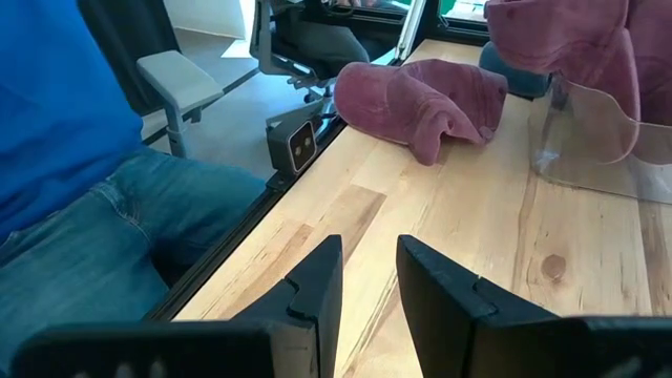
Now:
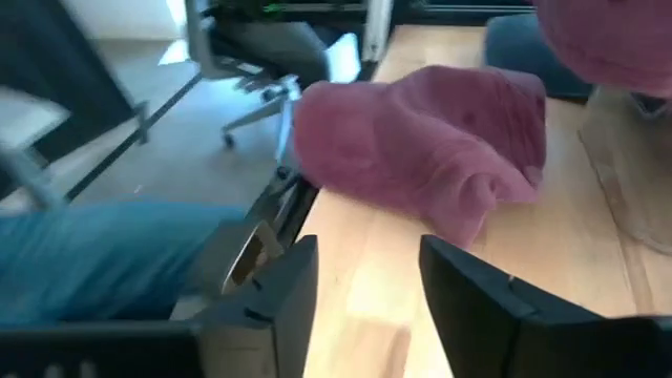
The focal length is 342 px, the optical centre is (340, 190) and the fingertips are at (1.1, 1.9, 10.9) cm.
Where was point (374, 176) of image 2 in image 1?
[381, 117]
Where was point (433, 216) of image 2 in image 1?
[412, 142]
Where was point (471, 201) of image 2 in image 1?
[435, 127]
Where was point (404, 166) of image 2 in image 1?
[401, 109]
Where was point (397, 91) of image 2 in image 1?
[406, 68]
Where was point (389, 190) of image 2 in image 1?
[389, 126]
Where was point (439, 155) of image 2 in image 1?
[421, 100]
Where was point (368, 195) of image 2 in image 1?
[376, 130]
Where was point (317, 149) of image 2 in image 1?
[349, 100]
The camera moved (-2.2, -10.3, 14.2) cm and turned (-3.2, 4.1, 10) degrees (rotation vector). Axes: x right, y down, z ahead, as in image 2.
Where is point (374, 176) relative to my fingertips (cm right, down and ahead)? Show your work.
Same point in image 1: (381, 117)
Lens distortion: small
With the camera's turn undone = (381, 117) rotated by (3.2, -4.1, -10) degrees = (342, 93)
Parallax in y = 93 - 176 = -83 px
Pixels from centre = 93 - 190 = -97 px
Depth = (focal length × move down - pixels from centre × move ahead) / parallax = (342 × (-10.3) - (-97) × 14.2) / (-83) = (-3522.6 - (-1377.4)) / (-83) = -2145.2 / (-83) = 25.8 cm
Right of the camera = (x - centre x) × depth / focal length = (374 - 340) × 25.8 / 342 = 2.6 cm
Down from the camera = (y - centre y) × depth / focal length = (176 - 190) × 25.8 / 342 = -1.1 cm
Offset = (right, down, depth) - fingertips = (2.6, -1.1, 25.8) - (1.1, 1.9, 10.9) = (1.5, -3.0, 14.9) cm
Between the fingers? no
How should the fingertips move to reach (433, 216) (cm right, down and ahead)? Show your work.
Same point in image 1: (412, 142)
Lens distortion: small
With the camera's turn undone = (412, 142) rotated by (3.2, -4.1, -10) degrees = (376, 113)
Parallax in y = 113 - 216 = -103 px
Pixels from centre = 113 - 190 = -77 px
Depth = (focal length × move down - pixels from centre × move ahead) / parallax = (342 × (-10.3) - (-77) × 14.2) / (-103) = (-3522.6 - (-1093.4)) / (-103) = -2429.2 / (-103) = 23.6 cm
Right of the camera = (x - centre x) × depth / focal length = (433 - 340) × 23.6 / 342 = 6.4 cm
Down from the camera = (y - centre y) × depth / focal length = (216 - 190) × 23.6 / 342 = 1.8 cm
Offset = (right, down, depth) - fingertips = (6.4, 1.8, 23.6) - (1.1, 1.9, 10.9) = (5.3, -0.1, 12.7) cm
Between the fingers? no
